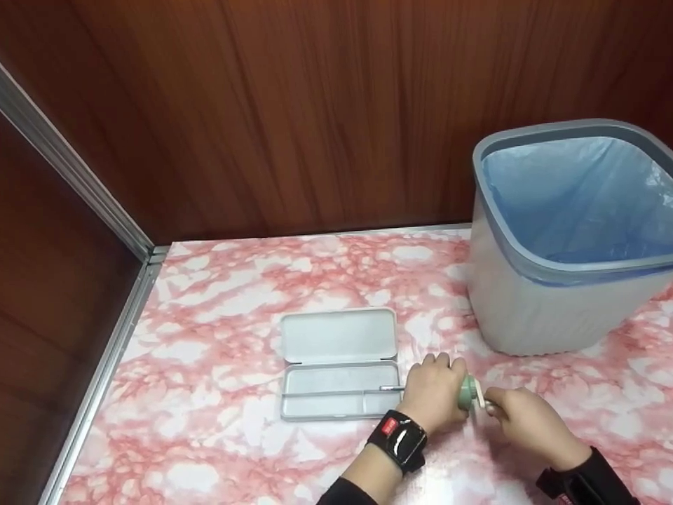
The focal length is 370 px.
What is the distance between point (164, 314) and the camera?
782 millimetres

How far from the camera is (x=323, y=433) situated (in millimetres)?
587

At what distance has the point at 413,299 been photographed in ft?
2.348

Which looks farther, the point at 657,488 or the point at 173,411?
the point at 173,411

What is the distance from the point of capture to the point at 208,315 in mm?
764

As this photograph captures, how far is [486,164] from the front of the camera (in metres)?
0.520

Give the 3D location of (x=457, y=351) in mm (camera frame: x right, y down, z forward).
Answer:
(212, 173, 635)

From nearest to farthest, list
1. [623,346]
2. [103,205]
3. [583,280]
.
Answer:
[583,280] < [623,346] < [103,205]

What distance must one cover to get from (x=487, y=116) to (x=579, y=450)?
521mm

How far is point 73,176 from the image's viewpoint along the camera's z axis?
0.741 metres

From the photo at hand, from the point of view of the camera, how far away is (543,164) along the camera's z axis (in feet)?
1.732

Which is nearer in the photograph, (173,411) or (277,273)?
(173,411)

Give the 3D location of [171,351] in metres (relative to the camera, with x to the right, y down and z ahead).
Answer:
(-0.317, 0.190, 0.725)

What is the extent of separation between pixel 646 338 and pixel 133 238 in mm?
1064

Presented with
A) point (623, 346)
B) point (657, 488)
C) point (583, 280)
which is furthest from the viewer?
point (623, 346)

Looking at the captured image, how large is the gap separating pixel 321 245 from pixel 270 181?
0.583ft

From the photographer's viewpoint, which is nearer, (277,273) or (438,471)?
(438,471)

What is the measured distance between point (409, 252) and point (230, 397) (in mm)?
446

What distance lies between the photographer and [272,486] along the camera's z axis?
555 mm

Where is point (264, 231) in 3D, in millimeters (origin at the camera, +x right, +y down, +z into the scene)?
(-170, -50, 894)

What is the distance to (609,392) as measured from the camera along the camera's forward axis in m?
0.559

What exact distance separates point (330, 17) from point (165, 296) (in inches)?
24.64

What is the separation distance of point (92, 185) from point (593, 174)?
0.909m
